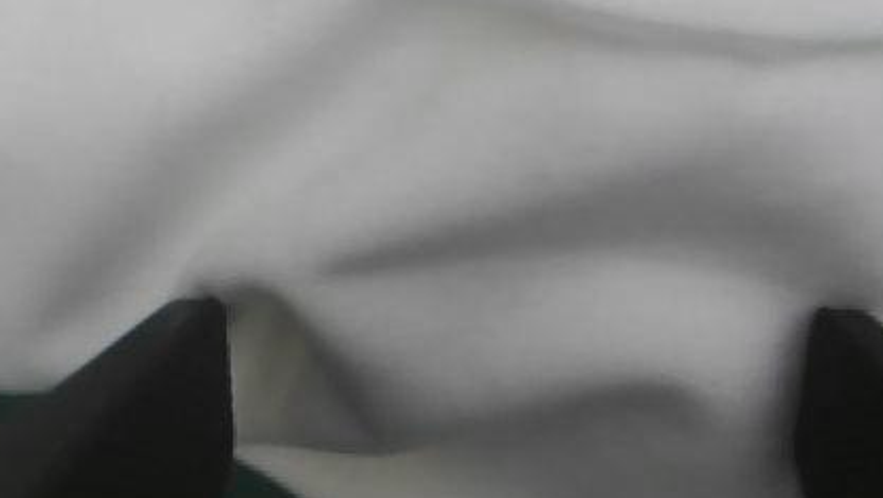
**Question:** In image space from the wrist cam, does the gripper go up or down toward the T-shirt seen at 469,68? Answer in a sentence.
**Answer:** To point right at the T-shirt seen at 469,68, the image-frame shift for the gripper is up.

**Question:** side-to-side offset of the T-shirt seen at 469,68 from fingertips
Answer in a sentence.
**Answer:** Relative to the jaws, the side-to-side position of the T-shirt seen at 469,68 is 0.6 centimetres to the left.

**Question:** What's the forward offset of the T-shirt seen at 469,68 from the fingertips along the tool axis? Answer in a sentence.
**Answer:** The approach depth from the fingertips to the T-shirt seen at 469,68 is about 1.1 centimetres.

